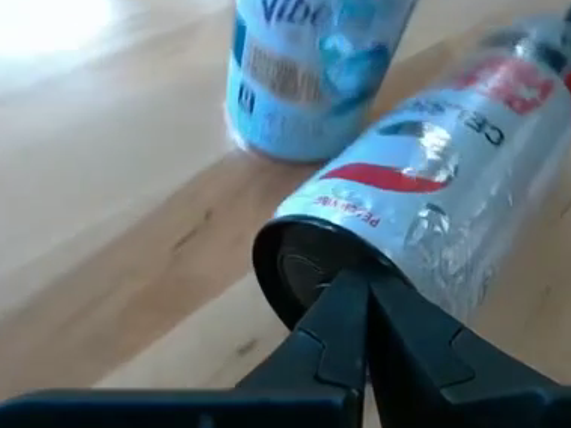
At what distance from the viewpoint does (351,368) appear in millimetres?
63

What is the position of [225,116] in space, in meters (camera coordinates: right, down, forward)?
(-0.024, -0.039, 0.196)

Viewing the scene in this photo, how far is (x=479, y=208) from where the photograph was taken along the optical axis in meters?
0.12

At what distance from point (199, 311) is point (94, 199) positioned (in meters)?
0.05

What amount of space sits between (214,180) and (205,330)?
2.20 inches

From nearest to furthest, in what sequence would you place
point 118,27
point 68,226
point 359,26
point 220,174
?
point 359,26, point 68,226, point 220,174, point 118,27

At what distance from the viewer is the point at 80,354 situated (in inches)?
5.48

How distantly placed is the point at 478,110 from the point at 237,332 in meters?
0.10

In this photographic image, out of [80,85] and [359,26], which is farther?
[80,85]

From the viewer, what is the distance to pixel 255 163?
0.608ft

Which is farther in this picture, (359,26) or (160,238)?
(160,238)

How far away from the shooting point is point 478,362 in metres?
0.06

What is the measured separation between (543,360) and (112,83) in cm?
18.9

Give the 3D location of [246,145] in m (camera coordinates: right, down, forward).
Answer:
(-0.015, -0.026, 0.189)

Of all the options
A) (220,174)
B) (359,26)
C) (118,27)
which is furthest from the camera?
(118,27)

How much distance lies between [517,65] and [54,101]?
0.535 ft

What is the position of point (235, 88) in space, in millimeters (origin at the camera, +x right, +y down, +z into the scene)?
(-17, -44, 170)

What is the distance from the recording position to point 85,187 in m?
0.17

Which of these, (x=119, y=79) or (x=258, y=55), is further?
(x=119, y=79)

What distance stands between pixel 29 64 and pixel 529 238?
0.681ft

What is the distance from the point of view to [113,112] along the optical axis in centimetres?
18.8

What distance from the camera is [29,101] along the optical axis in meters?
0.18

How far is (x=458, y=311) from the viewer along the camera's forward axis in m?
0.11
